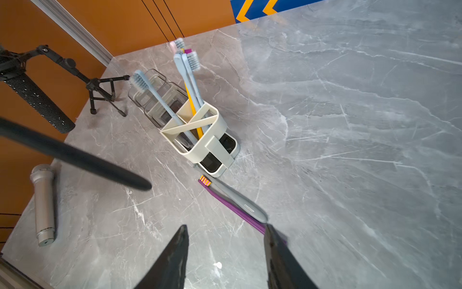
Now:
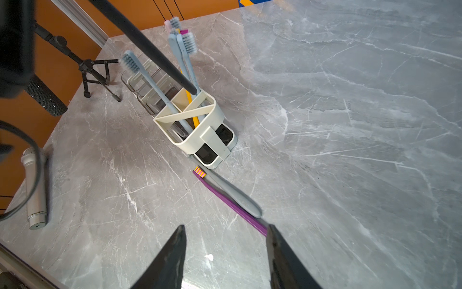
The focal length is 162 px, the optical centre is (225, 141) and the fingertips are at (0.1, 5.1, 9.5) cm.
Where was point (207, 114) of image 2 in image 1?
[210, 124]
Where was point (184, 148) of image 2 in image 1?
[190, 158]
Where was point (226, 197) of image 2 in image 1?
[232, 204]
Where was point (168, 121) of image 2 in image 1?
[174, 133]
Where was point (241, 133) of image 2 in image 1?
[244, 140]
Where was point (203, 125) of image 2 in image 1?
[207, 135]
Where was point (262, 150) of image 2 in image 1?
[264, 156]
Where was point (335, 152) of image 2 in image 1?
[335, 154]
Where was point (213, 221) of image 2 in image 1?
[219, 228]
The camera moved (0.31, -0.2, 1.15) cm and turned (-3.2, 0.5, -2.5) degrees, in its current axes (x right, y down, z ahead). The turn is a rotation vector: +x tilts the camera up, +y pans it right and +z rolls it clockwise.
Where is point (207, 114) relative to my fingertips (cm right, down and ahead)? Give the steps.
In image 1: (210, 124)
Lens distortion: small
With the camera's turn undone = (210, 124) rotated by (3.2, -0.5, 2.5) degrees = (209, 114)
Shift in x = 209 - 207 = 2 px, too small to triangulate
Depth by eye ≈ 22.8 cm
Right of the camera ≈ -2.6 cm
Down from the camera ≈ -3.5 cm
Offset = (right, down, depth) - fingertips = (-2.6, -3.5, 22.8) - (0.1, 5.1, 9.5) = (-2.7, -8.6, 13.3) cm
Would the fingertips close on that exact spot? no
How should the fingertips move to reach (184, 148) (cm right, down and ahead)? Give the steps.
In image 1: (190, 158)
Lens distortion: small
With the camera's turn undone = (190, 158) rotated by (3.2, -0.5, 2.5) degrees = (188, 147)
Shift in x = 188 - 184 = 4 px, too small to triangulate
Depth by eye ≈ 23.4 cm
Right of the camera = (x - centre x) * depth / focal length = (184 - 225) * 23.4 / 162 = -5.9 cm
Down from the camera = (y - centre y) * depth / focal length = (148 - 141) * 23.4 / 162 = 1.0 cm
Offset = (right, down, depth) - fingertips = (-5.9, 1.0, 23.4) - (0.1, 5.1, 9.5) = (-6.0, -4.1, 13.9) cm
Would the fingertips close on that exact spot? no
